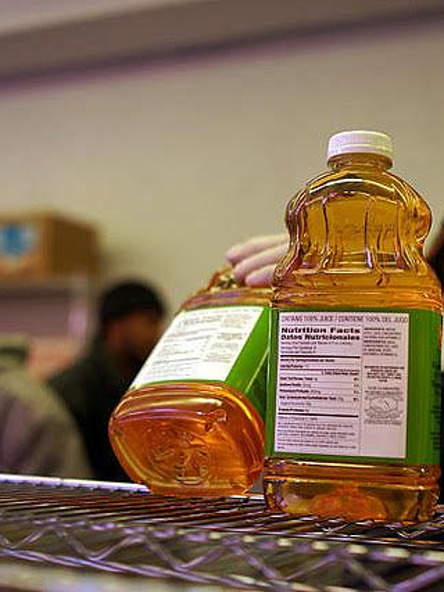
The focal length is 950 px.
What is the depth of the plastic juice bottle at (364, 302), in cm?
67.5
